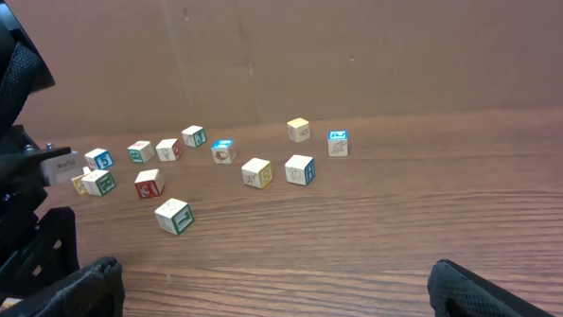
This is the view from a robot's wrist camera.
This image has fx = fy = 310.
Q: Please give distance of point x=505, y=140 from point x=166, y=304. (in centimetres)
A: About 50.9 centimetres, straight-line.
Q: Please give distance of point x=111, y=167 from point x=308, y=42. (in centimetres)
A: About 42.9 centimetres, straight-line.
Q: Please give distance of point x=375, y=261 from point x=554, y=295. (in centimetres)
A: About 14.2 centimetres, straight-line.
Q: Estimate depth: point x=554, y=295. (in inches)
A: I'd say 9.7 inches.
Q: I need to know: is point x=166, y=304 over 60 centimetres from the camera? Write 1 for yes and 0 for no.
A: 0
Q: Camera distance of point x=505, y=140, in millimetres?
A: Around 459 millimetres.
